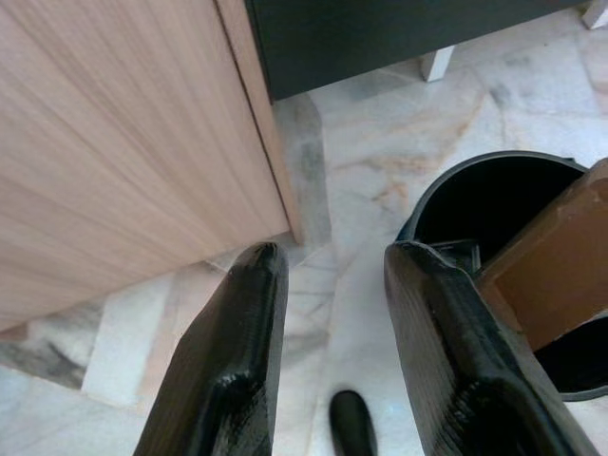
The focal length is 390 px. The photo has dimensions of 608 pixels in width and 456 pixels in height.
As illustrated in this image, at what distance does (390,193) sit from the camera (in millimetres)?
778

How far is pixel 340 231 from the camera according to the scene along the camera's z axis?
0.753m

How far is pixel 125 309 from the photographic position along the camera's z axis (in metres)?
0.722

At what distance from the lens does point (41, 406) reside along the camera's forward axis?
678 millimetres

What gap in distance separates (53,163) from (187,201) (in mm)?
150

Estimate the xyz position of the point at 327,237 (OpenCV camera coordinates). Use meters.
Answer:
(0.038, 0.026, 0.749)

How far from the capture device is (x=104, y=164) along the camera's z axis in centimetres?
32.4

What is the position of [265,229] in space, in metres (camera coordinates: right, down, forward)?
(-0.067, 0.008, 0.615)

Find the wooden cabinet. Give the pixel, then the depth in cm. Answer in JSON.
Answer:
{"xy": [113, 152], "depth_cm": 31.2}

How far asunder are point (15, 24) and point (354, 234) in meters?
0.616

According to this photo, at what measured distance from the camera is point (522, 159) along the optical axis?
468 millimetres

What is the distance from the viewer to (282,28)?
457 millimetres

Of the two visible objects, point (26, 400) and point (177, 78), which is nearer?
point (177, 78)

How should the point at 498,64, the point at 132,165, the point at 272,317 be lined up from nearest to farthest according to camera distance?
1. the point at 272,317
2. the point at 132,165
3. the point at 498,64

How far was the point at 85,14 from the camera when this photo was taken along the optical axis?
204mm

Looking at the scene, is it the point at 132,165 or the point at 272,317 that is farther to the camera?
the point at 132,165

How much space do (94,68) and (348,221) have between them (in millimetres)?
572

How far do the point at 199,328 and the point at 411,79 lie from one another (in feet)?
2.960
